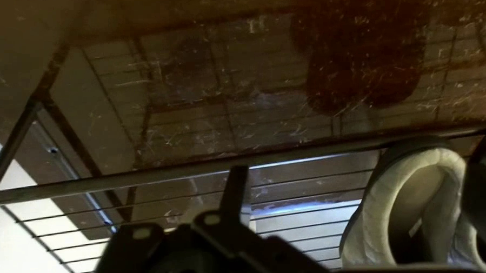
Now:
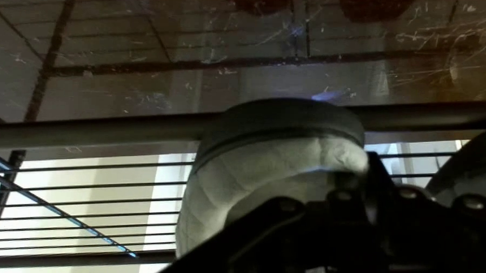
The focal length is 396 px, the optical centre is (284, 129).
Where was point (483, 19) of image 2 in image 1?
[467, 91]
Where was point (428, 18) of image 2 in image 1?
[435, 93]
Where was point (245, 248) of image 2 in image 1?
on the gripper
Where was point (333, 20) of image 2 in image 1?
[377, 99]
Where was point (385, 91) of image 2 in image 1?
hidden
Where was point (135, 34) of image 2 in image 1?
[252, 119]
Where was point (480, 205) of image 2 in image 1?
on the gripper
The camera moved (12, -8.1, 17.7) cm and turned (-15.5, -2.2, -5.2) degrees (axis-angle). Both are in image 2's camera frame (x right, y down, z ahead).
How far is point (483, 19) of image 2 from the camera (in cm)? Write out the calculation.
In image 1: (467, 91)
Lens distortion: small
Corrected for the turn = (467, 91) rotated by (15.5, 2.2, 5.2) degrees = (506, -5)
Parallax in y = -5 − 19 = -24 px
Pixels from centre = -5 − 129 = -134 px
Depth = (focal length × move down − pixels from centre × move ahead) ÷ parallax = (396 × (-8.1) − (-134) × 17.7) ÷ (-24) = (-3207.6 − (-2371.8)) ÷ (-24) = -835.8 ÷ (-24) = 34.8 cm
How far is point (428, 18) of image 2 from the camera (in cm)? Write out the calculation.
In image 1: (435, 93)
Lens distortion: small
Corrected for the turn = (435, 93) rotated by (15.5, 2.2, 5.2) degrees = (470, -6)
Parallax in x = 470 − 428 = 42 px
Pixels from centre = 470 − 284 = 186 px
Depth = (focal length × move right − pixels from centre × move ahead) ÷ parallax = (396 × 12 − 186 × 17.7) ÷ 42 = (4752 − 3292.2) ÷ 42 = 1459.8 ÷ 42 = 34.8 cm
